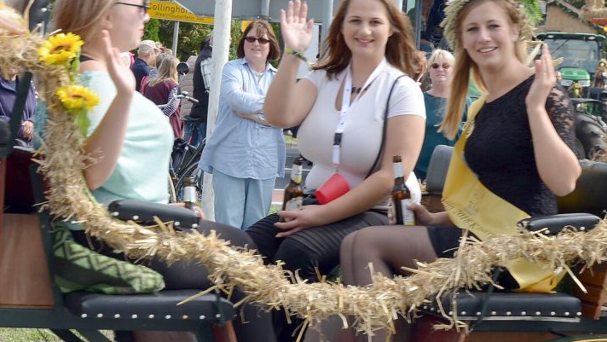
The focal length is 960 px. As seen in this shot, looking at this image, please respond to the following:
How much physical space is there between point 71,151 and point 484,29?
1.62 meters

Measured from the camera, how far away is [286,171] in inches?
600

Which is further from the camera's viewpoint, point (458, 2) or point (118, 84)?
point (458, 2)

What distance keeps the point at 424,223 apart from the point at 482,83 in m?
0.60

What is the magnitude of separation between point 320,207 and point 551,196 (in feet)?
2.77

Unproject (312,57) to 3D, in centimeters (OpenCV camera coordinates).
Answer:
(26, -325, 2744)

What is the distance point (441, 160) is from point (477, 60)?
0.90 m

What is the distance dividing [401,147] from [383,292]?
70 centimetres

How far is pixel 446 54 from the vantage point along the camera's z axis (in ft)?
21.7

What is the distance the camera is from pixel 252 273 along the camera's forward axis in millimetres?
3071

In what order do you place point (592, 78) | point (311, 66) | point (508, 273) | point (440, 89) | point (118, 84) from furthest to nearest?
point (592, 78) → point (440, 89) → point (311, 66) → point (508, 273) → point (118, 84)

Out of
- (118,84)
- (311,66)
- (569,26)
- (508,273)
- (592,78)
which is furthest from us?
(569,26)

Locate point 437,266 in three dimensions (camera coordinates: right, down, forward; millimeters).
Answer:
(452, 321, 3239)

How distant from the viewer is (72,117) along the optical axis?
2857 millimetres

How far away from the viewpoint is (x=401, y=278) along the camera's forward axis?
3236 millimetres

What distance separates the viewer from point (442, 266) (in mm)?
3227

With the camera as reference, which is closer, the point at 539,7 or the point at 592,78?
the point at 539,7

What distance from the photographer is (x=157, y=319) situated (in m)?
3.04

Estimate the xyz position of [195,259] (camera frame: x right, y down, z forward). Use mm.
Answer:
(-342, 281, 3064)

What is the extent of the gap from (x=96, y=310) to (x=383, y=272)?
1001mm

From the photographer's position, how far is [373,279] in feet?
10.7

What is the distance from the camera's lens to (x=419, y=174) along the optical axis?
6.55m

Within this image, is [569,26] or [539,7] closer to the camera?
[539,7]
